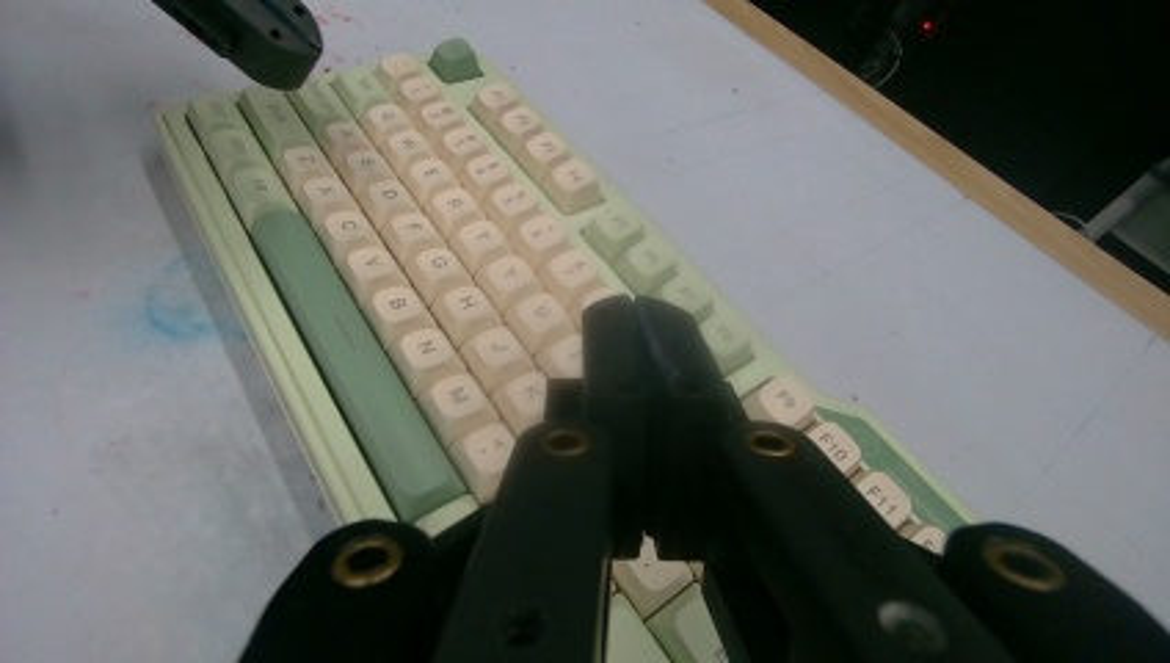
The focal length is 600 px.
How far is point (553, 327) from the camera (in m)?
0.190
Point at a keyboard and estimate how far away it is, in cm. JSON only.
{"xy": [420, 227], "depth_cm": 20.6}
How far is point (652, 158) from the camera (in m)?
0.319
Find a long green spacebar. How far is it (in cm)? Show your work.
Location: (407, 462)
Opposite edges: (323, 378), (378, 346)
Size in pixels = √((378 - 323)² + (378 - 346)²) = 64 px
Physical size ≈ 1.7 cm
Depth = focal length · physical size / size in pixels = 600 · 1.7 / 64 = 15.9 cm
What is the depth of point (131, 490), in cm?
16.3
